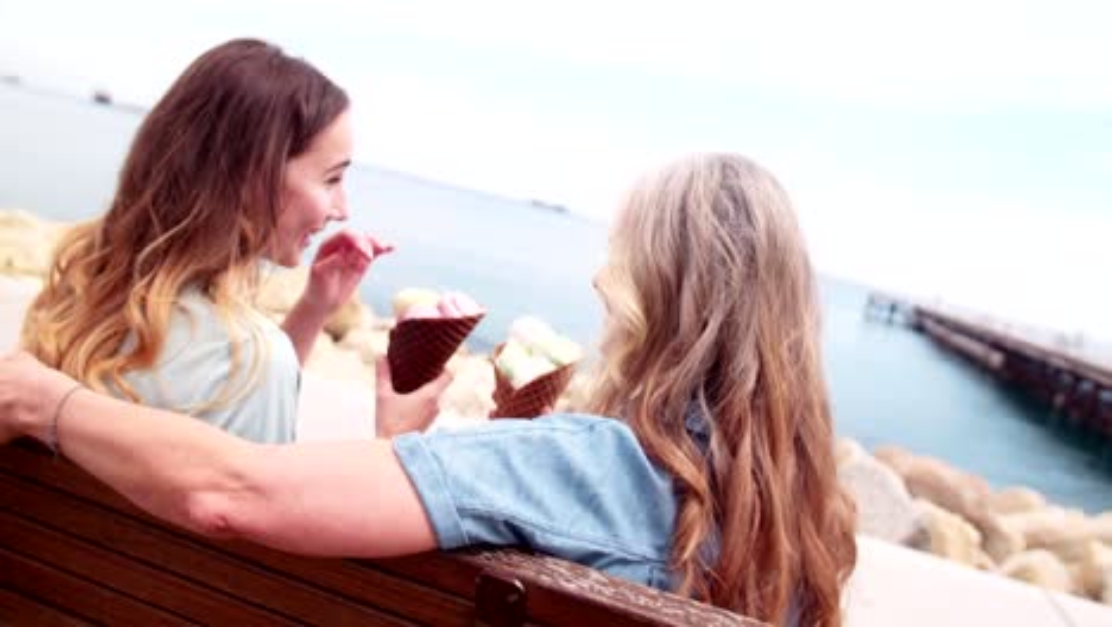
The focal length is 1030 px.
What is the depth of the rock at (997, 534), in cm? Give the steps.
Edges: (975, 515), (1011, 555)
True size ~ 28.0 cm
Size in the image = sqrt((1011 - 975)**2 + (555 - 515)**2) = 54 px
Distance = focal length * true size / size in the image = 1030 * 28.0 / 54 = 534.1 cm
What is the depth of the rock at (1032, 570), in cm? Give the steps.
Edges: (1001, 564), (1073, 588)
True size ~ 33.4 cm
Size in the image = sqrt((1073 - 1001)**2 + (588 - 564)**2) = 76 px
Distance = focal length * true size / size in the image = 1030 * 33.4 / 76 = 452.7 cm
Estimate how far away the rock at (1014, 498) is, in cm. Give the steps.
Edges: (991, 505), (1045, 499)
True size ~ 36.4 cm
Size in the image = sqrt((1045 - 991)**2 + (505 - 499)**2) = 54 px
Distance = focal length * true size / size in the image = 1030 * 36.4 / 54 = 694.3 cm
